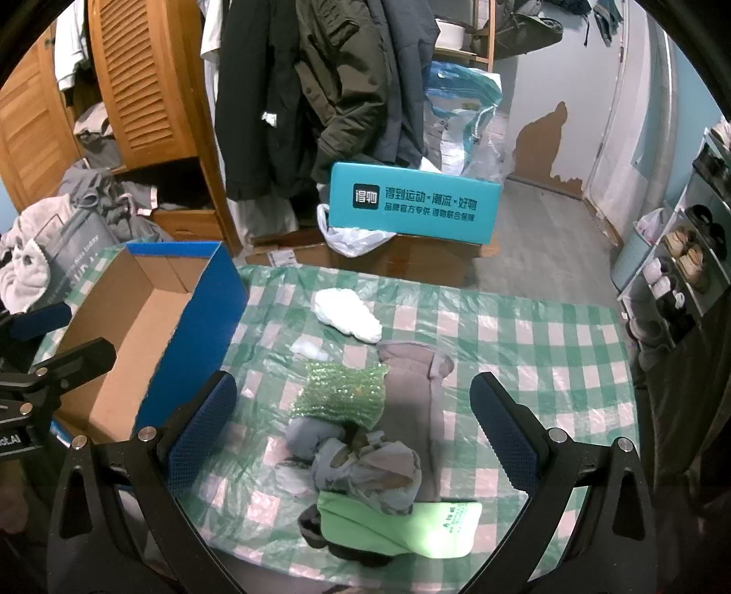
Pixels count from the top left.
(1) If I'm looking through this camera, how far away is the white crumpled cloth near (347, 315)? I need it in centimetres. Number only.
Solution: 34.7
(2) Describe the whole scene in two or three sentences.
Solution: A table with a green and white checked cover holds a pile of grey, green and white soft items, with an open blue-sided cardboard box on the left. Behind it are hanging dark jackets, a wooden louvered wardrobe and a teal box with white Chinese lettering, while a rack of shoes stands on the right. Black gripper parts reach in from the bottom and left of the view.
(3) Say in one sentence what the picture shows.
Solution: The picture shows black gripper jaws over a checked table covering with assorted soft items and an open box, in a cluttered room with clothes and shoes.
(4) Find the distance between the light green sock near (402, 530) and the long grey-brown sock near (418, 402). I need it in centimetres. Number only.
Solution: 13.8
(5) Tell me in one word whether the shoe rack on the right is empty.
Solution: No
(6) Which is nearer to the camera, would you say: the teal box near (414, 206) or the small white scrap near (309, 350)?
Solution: small white scrap
